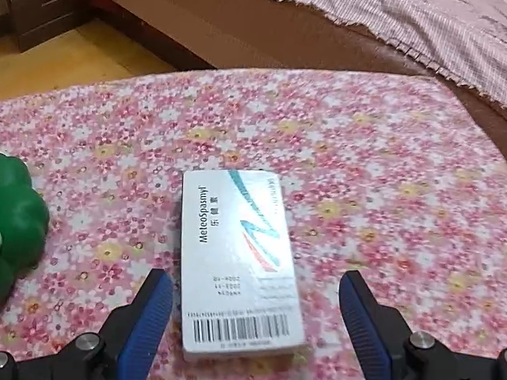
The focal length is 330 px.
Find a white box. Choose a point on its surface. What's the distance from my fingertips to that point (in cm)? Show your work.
Where the fingertips would meet: pixel (259, 276), depth ≈ 13.1 cm
White box: pixel (241, 302), depth ≈ 12.6 cm
Forward = object depth - fingertip depth = 12.6 - 13.1 = -0.5 cm
Right of the fingertips ≈ -0.7 cm
Down from the fingertips ≈ 0.9 cm
Straight-line distance = √(forward² + right² + down²) = √((-0.5)² + (-0.7)² + 0.9²) = 1.2 cm
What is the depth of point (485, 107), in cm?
52.4
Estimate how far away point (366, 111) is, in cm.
24.7
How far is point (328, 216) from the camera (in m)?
0.182
